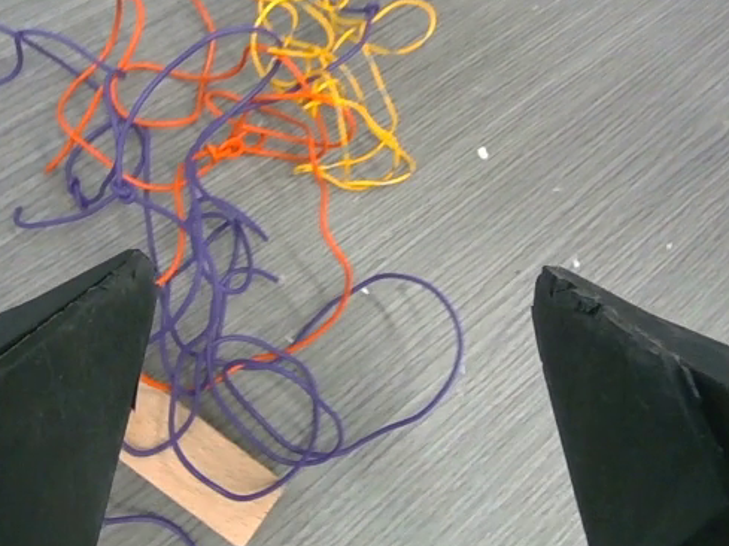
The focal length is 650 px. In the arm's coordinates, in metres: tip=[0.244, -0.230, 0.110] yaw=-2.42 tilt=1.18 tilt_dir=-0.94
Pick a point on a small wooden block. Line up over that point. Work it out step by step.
Small wooden block: at (231, 467)
Spot straight below the gripper: (285, 325)
Error right in the image: about -0.018 m
Error up in the image: about -0.048 m
Image right, in the arm's axes = (cos(yaw), sin(yaw)) = (cos(-2.42), sin(-2.42)) = (-0.751, -0.661)
Image up, in the arm's axes = (-sin(yaw), cos(yaw)) = (0.661, -0.751)
Move = error right * image right + error up * image up = -0.018 * (-0.751, -0.661) + (-0.048) * (0.661, -0.751) = (-0.018, 0.048) m
Goal = tip + move = (0.244, -0.230) + (-0.018, 0.048) = (0.226, -0.182) m
Distance to move = sqrt((-0.018)^2 + 0.048^2) = 0.051 m
Lined up before the move (within 0.02 m)? 0.051 >= 0.02, so no
